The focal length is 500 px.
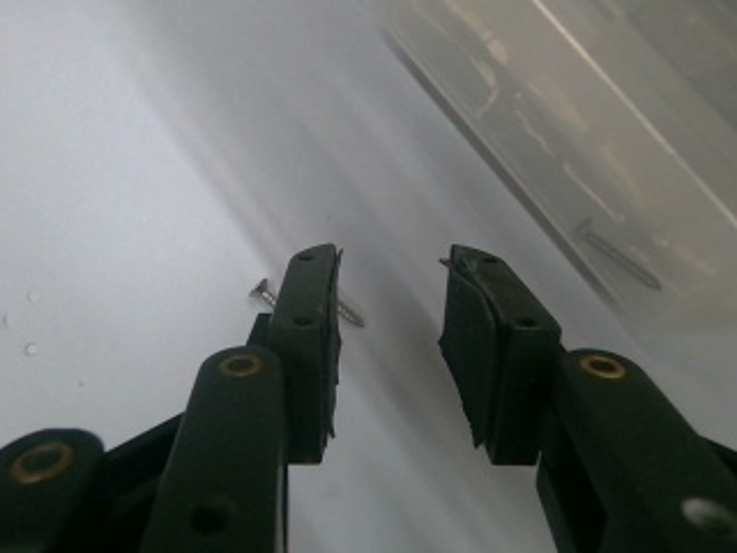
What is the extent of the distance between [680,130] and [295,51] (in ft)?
0.394

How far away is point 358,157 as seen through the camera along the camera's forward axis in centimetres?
14.9

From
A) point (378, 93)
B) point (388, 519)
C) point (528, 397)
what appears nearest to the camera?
point (528, 397)

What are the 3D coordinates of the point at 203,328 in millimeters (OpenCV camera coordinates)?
(-46, 15, 139)

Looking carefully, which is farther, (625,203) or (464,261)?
(625,203)

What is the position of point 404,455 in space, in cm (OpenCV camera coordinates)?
(1.0, 4.8, 13.5)

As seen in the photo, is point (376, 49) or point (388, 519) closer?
point (388, 519)

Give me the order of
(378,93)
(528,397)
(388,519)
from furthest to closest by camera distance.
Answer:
(378,93), (388,519), (528,397)

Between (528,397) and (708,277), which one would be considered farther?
(708,277)

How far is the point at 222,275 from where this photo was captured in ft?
0.465

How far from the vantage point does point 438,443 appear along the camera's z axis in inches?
5.36

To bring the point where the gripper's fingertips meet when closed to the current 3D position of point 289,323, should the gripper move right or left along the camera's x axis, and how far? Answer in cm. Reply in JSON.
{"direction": "left", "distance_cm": 1.8}

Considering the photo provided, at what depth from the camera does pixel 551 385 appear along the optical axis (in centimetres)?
7.4

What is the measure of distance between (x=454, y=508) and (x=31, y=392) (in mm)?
120

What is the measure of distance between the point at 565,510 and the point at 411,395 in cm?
7.4

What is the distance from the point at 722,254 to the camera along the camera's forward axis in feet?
0.483

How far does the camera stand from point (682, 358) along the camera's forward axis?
142 mm

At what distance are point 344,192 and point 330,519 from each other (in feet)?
0.297

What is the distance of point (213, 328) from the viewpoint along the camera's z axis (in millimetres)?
139

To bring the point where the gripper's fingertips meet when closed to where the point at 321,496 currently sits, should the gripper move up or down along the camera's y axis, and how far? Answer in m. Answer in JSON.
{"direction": "down", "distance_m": 0.052}

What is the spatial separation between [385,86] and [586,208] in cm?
7.0

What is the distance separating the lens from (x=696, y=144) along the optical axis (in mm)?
153

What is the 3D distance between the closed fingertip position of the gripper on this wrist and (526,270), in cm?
5.2

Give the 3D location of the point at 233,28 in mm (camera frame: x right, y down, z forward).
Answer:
(-42, -78, 155)

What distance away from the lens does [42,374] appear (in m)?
0.135

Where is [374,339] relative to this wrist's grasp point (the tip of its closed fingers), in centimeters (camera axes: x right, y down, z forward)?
(-0.4, 1.1, 2.8)
